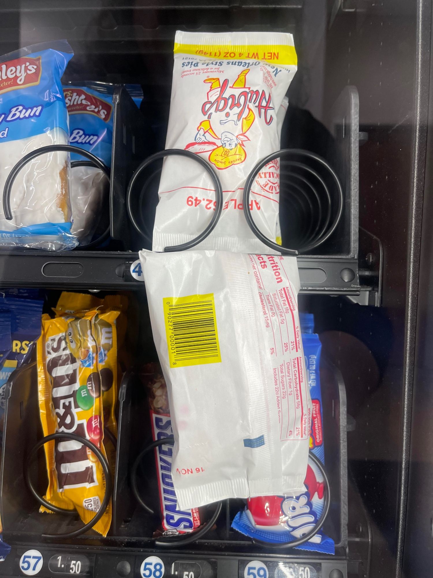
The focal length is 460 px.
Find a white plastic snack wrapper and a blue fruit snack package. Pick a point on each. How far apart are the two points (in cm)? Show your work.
White plastic snack wrapper: at (231, 372), depth ≈ 30.4 cm
Blue fruit snack package: at (307, 503), depth ≈ 37.5 cm
Difference in the image plane ≈ 13.6 cm
Depth difference = 37.5 - 30.4 = 7.1 cm
Straight-line distance = sqrt(difference in the image plane^2 + depth difference^2) = sqrt(13.6^2 + 7.1^2) = 15.3 cm
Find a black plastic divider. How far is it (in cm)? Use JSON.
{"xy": [126, 161], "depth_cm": 35.6}
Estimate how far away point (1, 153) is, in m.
0.330
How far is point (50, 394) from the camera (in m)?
0.399
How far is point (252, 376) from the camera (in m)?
0.302
